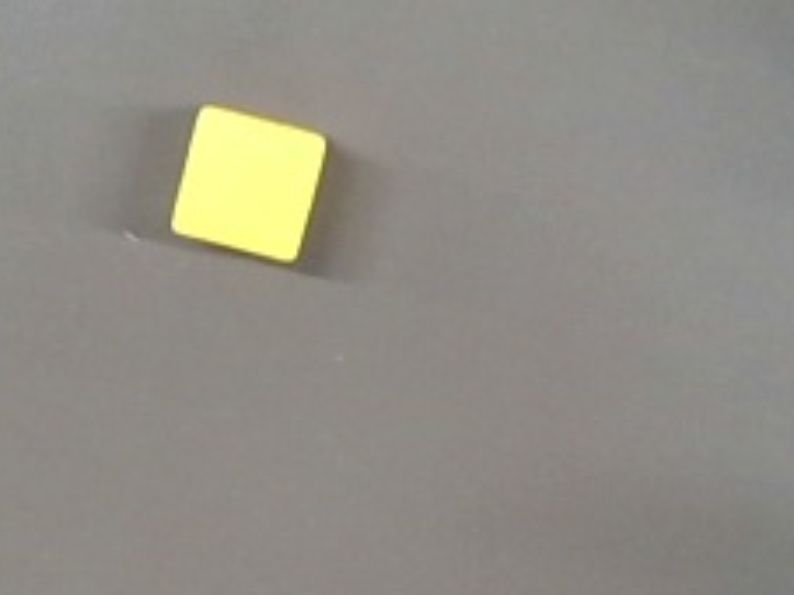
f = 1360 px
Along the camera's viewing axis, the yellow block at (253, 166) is 52 centimetres out.
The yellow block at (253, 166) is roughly 5 centimetres across.
